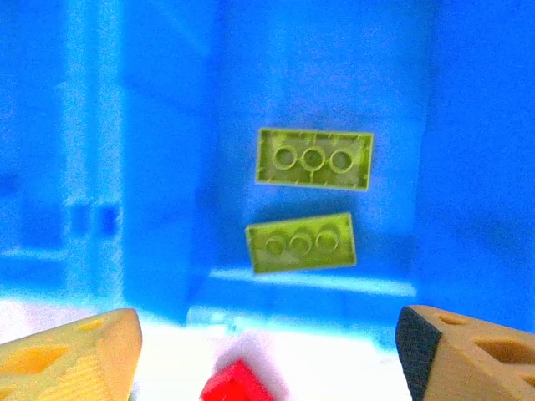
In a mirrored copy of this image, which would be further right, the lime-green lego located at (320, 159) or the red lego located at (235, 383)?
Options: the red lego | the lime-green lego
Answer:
the red lego
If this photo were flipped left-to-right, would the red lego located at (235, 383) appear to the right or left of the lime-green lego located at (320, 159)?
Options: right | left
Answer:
right
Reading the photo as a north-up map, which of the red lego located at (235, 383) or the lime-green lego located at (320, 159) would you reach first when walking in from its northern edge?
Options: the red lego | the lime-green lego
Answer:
the lime-green lego
